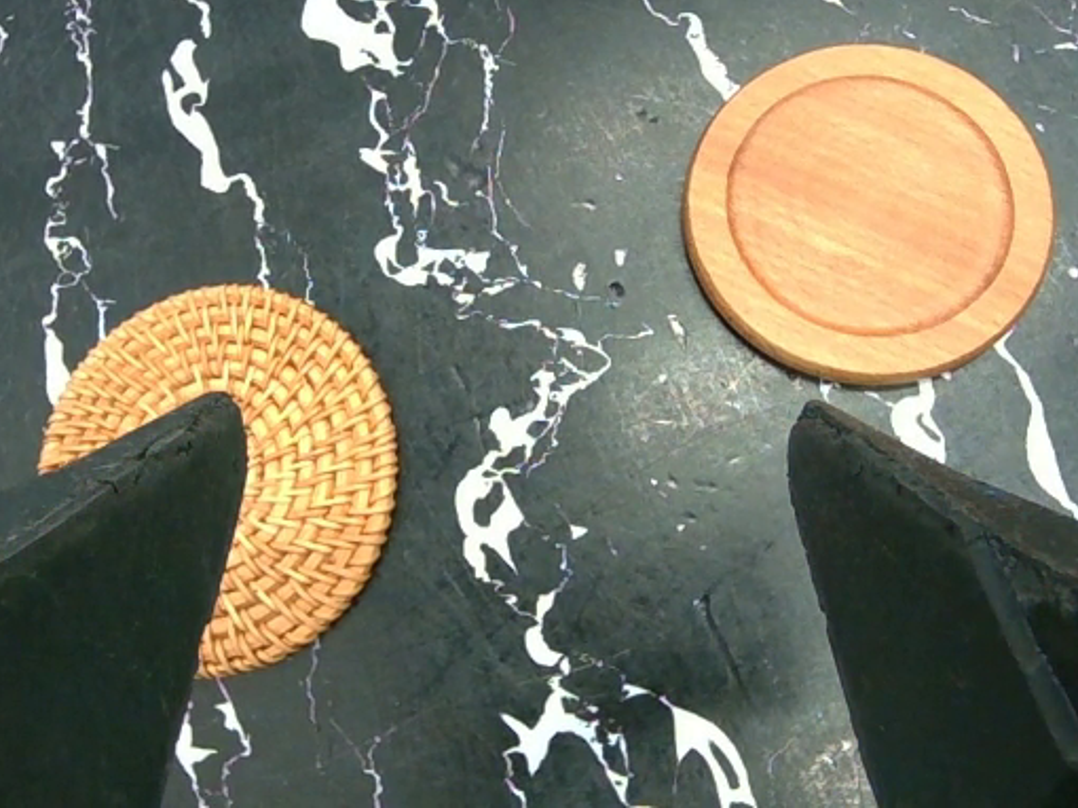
**From the camera's view, compared with the ringed coaster @ (865,204), is the wicker coaster @ (237,341) right or left?**
Left

**To get the ringed coaster @ (865,204) onto the wicker coaster @ (237,341), is the required image direction down or up?**
Down

**Given a 2 in finger opening, is the ringed coaster @ (865,204) narrow enough? (yes/no)**
No

